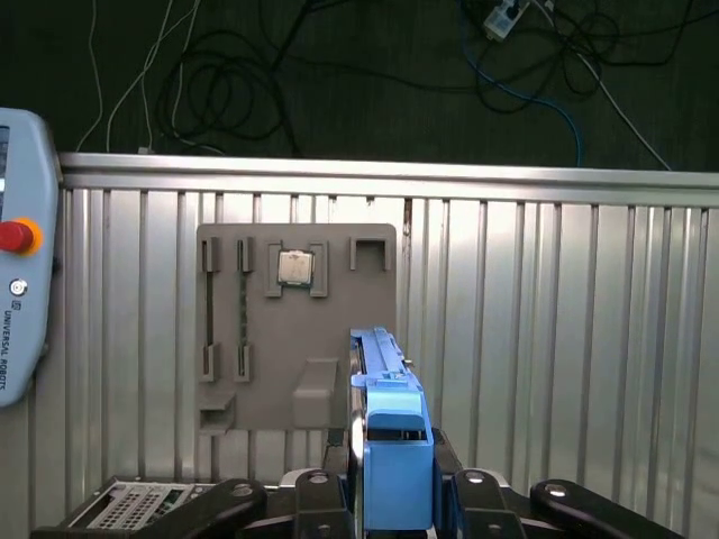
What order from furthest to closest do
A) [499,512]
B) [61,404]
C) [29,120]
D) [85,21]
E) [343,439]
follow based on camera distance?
[85,21], [61,404], [29,120], [343,439], [499,512]

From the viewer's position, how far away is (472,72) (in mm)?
1290

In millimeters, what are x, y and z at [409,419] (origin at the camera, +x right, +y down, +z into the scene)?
(15, 43, 131)

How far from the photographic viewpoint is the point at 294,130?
1.289m

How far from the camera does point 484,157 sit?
1297 mm

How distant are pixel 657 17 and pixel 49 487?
5.734 ft

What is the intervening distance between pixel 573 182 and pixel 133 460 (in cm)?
56.0

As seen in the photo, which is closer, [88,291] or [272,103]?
[88,291]

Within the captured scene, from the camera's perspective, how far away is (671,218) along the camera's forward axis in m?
0.473

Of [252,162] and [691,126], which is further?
[691,126]

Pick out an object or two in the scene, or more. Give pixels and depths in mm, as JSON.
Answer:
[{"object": "disk", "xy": [384, 383], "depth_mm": 147}, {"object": "grey fixture plate", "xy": [338, 316], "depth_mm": 462}, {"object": "dark floor", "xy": [371, 112], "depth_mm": 1289}, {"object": "square processor chip", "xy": [294, 268], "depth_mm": 448}]

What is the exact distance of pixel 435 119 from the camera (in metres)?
1.292

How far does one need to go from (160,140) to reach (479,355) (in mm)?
1186

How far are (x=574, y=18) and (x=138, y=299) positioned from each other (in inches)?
55.76

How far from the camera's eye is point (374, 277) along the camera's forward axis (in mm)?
463

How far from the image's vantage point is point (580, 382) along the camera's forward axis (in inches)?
18.80

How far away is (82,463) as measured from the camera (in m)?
0.477

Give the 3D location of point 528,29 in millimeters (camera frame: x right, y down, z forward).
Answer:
(494, -719, 1285)
